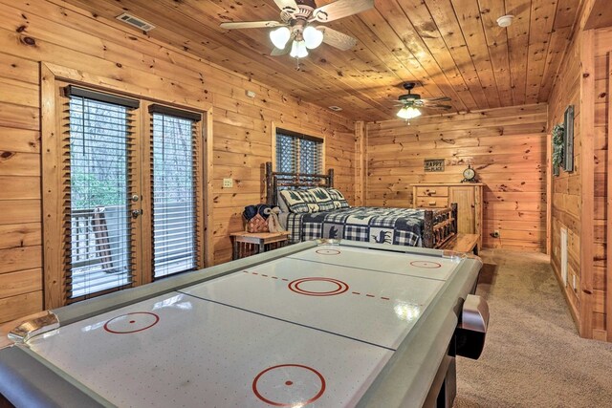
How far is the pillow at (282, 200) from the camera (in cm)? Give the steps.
Edges: (281, 189), (284, 212)
Physical size ≈ 29.3 cm
Apparent size = sqrt((284 - 281)^2 + (212 - 189)^2) = 23 px
Focal length ≈ 340 px
Distance = focal length * physical size / apparent size = 340 * 29.3 / 23 = 433.1 cm
